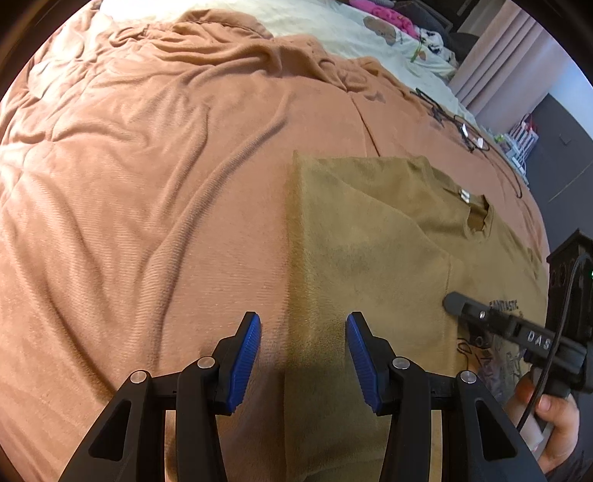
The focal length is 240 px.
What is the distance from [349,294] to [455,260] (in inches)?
5.35

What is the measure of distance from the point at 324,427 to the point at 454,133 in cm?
51.2

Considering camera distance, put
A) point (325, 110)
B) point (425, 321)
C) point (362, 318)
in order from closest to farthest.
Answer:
1. point (362, 318)
2. point (425, 321)
3. point (325, 110)

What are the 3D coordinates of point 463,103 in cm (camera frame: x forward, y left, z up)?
(99.1, -100.0, 85.8)

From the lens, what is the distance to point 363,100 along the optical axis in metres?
0.269

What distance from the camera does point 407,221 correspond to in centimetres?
19.4

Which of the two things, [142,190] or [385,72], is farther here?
[385,72]

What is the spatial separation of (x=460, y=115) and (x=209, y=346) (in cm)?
93.1

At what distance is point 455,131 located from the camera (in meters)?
0.373

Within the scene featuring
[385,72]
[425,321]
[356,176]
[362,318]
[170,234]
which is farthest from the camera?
[385,72]

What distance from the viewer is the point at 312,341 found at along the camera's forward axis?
0.120 m

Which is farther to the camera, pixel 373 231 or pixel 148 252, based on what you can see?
pixel 373 231

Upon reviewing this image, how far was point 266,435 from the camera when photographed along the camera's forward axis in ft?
0.299

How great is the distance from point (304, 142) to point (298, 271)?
130mm

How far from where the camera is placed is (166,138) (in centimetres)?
16.9

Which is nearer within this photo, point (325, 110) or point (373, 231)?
point (373, 231)

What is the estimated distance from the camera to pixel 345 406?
4.27 inches

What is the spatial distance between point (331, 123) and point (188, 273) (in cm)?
20.8

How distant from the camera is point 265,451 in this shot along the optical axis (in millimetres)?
86

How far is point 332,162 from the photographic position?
206mm

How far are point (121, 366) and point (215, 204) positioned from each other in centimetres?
11.7

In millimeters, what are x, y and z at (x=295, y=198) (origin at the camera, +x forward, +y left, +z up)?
(171, 1, 31)

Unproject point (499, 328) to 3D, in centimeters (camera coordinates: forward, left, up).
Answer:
(12.4, -15.8, -6.5)
